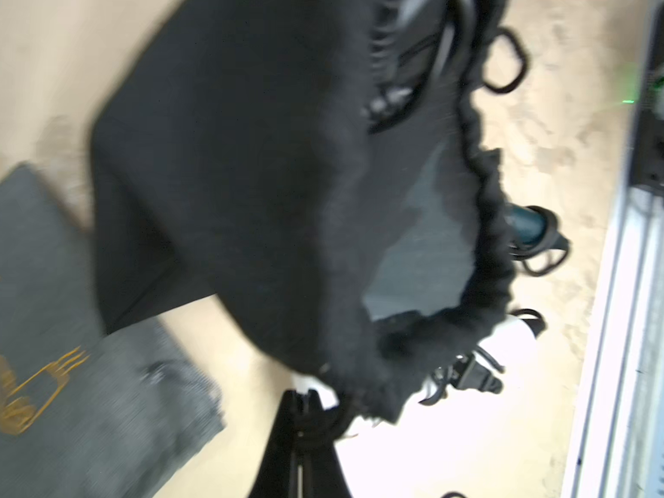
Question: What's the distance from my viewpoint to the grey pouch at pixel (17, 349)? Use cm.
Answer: about 19.7 cm

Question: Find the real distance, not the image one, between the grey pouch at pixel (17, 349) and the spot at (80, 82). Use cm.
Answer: about 20.4 cm

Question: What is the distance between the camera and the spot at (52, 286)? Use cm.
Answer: about 20.2 cm

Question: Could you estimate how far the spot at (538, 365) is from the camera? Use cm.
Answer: about 30.3 cm

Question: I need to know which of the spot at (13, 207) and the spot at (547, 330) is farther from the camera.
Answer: the spot at (547, 330)

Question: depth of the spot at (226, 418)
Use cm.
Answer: about 23.4 cm

